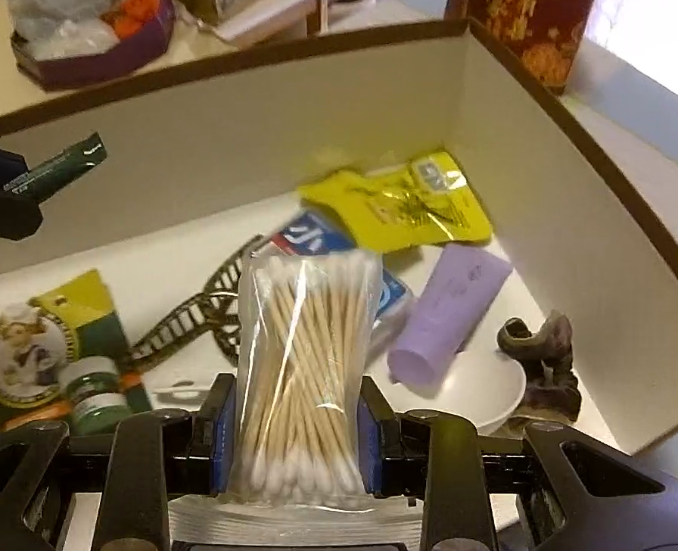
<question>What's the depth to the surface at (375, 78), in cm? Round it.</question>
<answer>Approx. 31 centimetres.</answer>
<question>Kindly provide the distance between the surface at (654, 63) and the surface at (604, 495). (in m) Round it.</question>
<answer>Approx. 1.47 metres.</answer>
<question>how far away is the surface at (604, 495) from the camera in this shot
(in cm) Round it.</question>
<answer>Approx. 8 centimetres.</answer>
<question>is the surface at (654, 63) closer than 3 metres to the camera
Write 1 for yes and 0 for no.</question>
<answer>1</answer>
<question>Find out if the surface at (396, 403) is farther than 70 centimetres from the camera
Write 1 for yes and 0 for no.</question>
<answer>0</answer>
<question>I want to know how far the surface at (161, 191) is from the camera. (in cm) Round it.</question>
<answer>Approx. 32 centimetres.</answer>
